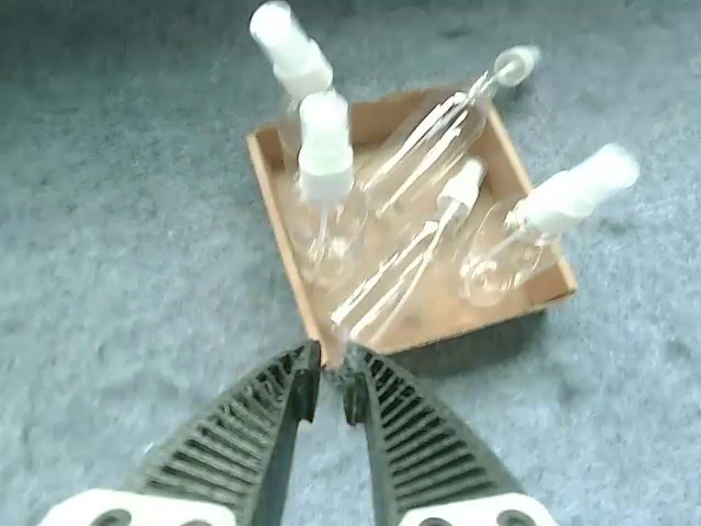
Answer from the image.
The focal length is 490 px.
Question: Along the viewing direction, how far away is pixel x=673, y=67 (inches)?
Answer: 15.4 inches.

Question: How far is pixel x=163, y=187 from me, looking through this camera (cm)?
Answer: I'd say 33.3 centimeters.

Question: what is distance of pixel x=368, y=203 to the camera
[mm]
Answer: That's 335 millimeters.

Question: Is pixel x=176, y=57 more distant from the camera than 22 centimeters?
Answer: yep

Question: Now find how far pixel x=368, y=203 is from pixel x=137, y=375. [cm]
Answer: The distance is about 17.9 centimeters.

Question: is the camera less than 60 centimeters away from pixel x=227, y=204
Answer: yep

